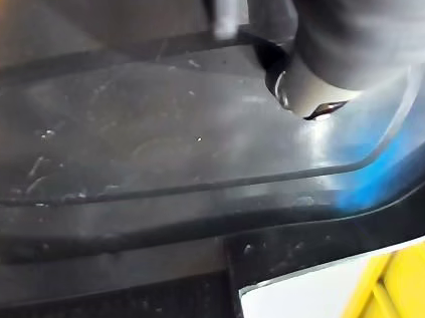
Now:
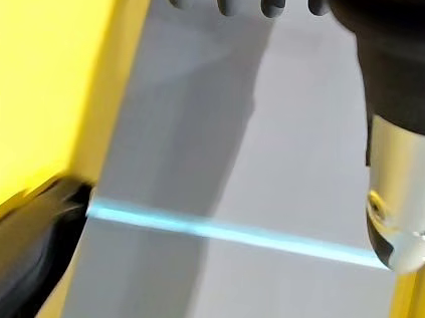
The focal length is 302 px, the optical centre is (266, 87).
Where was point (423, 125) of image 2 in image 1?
on the gripper
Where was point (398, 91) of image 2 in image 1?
on the gripper
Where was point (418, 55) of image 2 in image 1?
on the gripper
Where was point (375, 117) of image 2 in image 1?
on the gripper
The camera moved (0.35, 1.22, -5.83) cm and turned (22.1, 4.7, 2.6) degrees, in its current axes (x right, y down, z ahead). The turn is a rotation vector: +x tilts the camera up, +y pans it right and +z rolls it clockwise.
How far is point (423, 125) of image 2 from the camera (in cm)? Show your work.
Same point in image 1: it moves with the camera, so can't triangulate
Estimated depth ≈ 6.9 cm
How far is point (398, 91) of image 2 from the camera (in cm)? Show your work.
Same point in image 1: it moves with the camera, so can't triangulate
Estimated depth ≈ 6.7 cm
